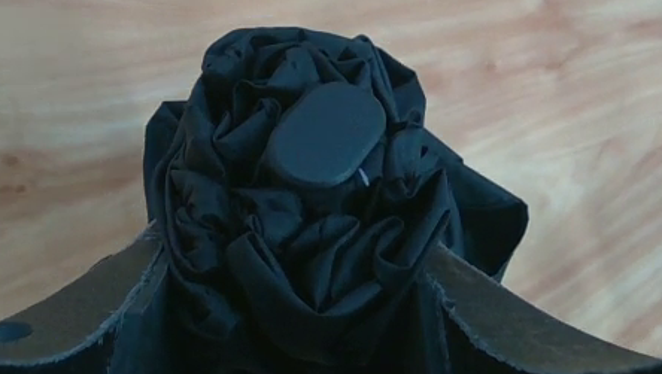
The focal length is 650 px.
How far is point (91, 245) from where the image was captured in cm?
25.8

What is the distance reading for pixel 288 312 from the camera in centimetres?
10.3

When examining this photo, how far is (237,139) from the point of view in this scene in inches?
4.51

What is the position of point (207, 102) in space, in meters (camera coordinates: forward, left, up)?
(0.126, 0.024, 0.017)

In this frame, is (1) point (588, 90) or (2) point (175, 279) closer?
(2) point (175, 279)

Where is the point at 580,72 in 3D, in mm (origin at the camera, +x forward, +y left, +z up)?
(441, -169, 79)

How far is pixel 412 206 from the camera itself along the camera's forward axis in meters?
0.116

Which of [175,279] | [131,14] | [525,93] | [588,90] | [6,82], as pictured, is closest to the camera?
[175,279]

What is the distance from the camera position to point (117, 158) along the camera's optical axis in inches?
10.48

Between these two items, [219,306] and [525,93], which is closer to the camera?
[219,306]

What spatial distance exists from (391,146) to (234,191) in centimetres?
2.9

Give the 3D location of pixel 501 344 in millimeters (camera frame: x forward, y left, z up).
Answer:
(73, -18, -17)

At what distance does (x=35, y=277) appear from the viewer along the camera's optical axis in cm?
24.6

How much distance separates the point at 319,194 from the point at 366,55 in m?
0.037

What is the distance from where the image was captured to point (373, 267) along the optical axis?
0.108m

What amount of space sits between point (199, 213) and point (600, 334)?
1.239 ft

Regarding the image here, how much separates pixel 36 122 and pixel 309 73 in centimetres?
16.9

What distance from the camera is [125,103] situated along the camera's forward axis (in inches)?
10.64

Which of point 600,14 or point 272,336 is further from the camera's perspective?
point 600,14

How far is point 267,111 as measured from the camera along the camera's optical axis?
11.8 centimetres

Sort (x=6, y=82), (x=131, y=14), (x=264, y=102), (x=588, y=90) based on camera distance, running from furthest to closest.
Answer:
(x=588, y=90)
(x=131, y=14)
(x=6, y=82)
(x=264, y=102)

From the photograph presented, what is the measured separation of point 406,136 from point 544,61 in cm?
33.6

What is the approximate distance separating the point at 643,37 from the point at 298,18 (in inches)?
11.90
